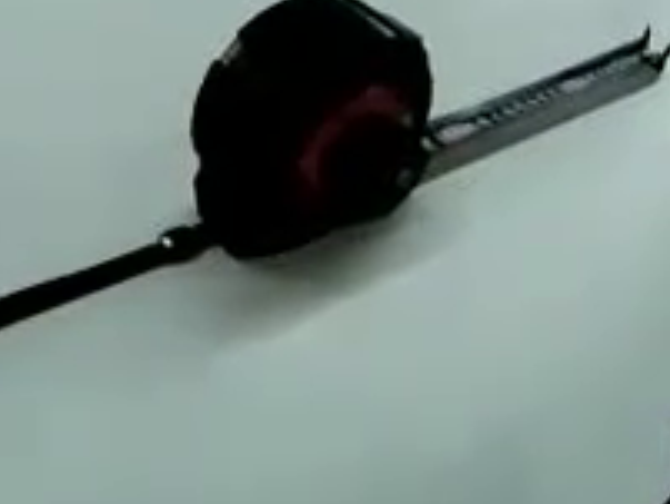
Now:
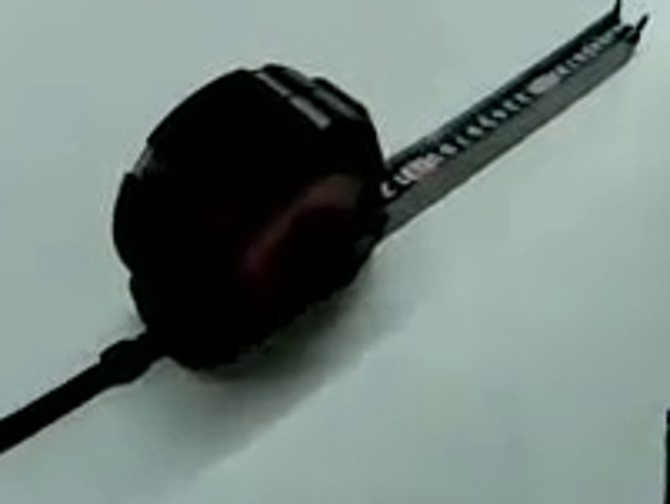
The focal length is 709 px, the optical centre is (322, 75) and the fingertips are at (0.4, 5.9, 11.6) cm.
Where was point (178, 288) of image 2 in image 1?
[238, 178]
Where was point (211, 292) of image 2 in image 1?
[267, 186]
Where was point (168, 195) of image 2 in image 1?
[244, 86]
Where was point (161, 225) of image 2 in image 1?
[234, 112]
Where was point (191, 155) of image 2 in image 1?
[269, 52]
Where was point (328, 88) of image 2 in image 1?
[392, 20]
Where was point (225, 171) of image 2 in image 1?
[298, 68]
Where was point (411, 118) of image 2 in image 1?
[452, 97]
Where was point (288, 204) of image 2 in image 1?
[351, 101]
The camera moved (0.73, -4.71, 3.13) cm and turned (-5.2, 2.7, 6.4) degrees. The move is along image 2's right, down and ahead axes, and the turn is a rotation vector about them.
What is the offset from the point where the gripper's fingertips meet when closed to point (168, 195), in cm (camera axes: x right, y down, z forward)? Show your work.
Same point in image 1: (244, 86)
Lens distortion: small
Without the rotation = (244, 86) rotated by (5.2, -2.7, -6.4) degrees = (208, 32)
Parallax in y = 32 - 195 = -163 px
Pixels from centre = 32 - 75 = -43 px
Depth = (focal length * move down - pixels from centre * move ahead) / parallax = (709 * (-4.71) - (-43) * 3.13) / (-163) = (-3339.39 - (-134.59)) / (-163) = -3204.8 / (-163) = 19.7 cm
Right of the camera ≈ -4.4 cm
Down from the camera ≈ 3.4 cm
Offset = (right, down, depth) - fingertips = (-4.4, 3.4, 19.7) - (0.4, 5.9, 11.6) = (-4.8, -2.5, 8.1) cm
Between the fingers? no
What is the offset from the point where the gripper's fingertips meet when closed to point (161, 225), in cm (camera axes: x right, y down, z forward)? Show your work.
Same point in image 1: (234, 112)
Lens distortion: small
Without the rotation = (234, 112) rotated by (5.2, -2.7, -6.4) degrees = (201, 59)
Parallax in y = 59 - 225 = -166 px
Pixels from centre = 59 - 75 = -16 px
Depth = (focal length * move down - pixels from centre * move ahead) / parallax = (709 * (-4.71) - (-16) * 3.13) / (-166) = (-3339.39 - (-50.08)) / (-166) = -3289.31 / (-166) = 19.8 cm
Right of the camera ≈ -4.6 cm
Down from the camera ≈ 4.3 cm
Offset = (right, down, depth) - fingertips = (-4.6, 4.3, 19.8) - (0.4, 5.9, 11.6) = (-5.0, -1.6, 8.2) cm
Between the fingers? no
